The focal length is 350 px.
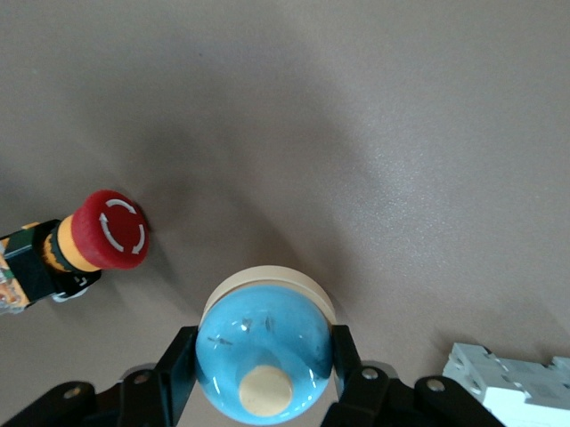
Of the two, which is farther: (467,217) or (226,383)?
(467,217)

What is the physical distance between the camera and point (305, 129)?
0.162 m

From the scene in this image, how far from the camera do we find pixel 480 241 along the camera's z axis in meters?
0.168

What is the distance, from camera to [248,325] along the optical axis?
0.419ft

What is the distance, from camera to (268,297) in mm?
134

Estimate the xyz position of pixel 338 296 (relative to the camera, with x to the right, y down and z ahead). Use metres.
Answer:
(0.027, 0.042, 0.178)

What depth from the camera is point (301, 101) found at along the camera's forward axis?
159 mm

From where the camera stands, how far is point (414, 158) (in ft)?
0.531

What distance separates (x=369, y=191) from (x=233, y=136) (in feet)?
0.230

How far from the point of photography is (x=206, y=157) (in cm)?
16.7

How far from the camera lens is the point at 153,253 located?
17.9 cm

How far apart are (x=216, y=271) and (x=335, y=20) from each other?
5.21 inches

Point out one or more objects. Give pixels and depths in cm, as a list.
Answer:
- white breaker (508,378): 15.7 cm

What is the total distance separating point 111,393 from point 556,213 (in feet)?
0.663

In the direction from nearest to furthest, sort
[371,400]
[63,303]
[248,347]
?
[371,400] → [248,347] → [63,303]

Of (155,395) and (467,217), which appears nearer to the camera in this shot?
(155,395)

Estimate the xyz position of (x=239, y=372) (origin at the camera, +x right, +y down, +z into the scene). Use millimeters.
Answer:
(-17, 57, 124)

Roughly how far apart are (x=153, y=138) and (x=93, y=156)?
0.032 meters
